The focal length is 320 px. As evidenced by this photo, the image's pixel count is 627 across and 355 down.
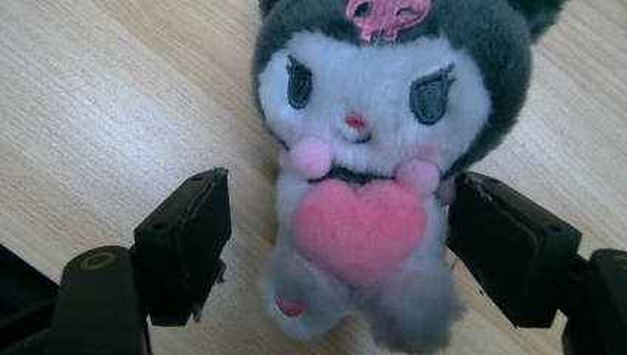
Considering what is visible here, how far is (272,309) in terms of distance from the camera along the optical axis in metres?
0.074

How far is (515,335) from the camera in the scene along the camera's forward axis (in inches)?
5.07

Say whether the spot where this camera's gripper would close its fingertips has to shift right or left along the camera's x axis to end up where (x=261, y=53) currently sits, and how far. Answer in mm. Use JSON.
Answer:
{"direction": "left", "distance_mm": 22}

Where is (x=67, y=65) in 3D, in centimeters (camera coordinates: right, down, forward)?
(-8.9, -4.0, 11.6)

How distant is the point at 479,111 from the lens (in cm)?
7.3

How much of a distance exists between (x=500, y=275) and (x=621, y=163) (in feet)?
0.316

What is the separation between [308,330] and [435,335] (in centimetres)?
2.7

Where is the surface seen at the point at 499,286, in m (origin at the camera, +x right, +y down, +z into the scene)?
(0.044, 0.026, 0.075)

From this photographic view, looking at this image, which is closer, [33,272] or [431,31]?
[431,31]

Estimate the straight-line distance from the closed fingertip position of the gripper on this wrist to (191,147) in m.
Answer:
0.057

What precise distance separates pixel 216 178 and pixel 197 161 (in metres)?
0.036

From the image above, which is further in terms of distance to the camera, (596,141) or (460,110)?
(596,141)

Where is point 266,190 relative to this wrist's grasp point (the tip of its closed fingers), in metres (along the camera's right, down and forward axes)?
(-0.026, -0.002, 0.009)

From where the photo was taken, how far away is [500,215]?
7.3cm

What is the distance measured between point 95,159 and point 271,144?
65 millimetres

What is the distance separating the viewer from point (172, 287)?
6.7 cm

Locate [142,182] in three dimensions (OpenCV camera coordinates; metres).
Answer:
(-0.064, 0.002, 0.120)

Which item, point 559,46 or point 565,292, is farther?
point 559,46

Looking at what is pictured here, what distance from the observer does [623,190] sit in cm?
12.6

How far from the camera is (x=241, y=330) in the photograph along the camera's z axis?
12.5 cm

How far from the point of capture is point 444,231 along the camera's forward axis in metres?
0.074

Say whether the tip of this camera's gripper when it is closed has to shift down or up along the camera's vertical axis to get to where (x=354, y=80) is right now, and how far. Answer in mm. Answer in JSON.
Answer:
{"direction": "up", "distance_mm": 29}

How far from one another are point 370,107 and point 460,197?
3.8 centimetres

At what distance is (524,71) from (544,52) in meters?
0.064

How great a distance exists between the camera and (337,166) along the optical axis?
67 mm
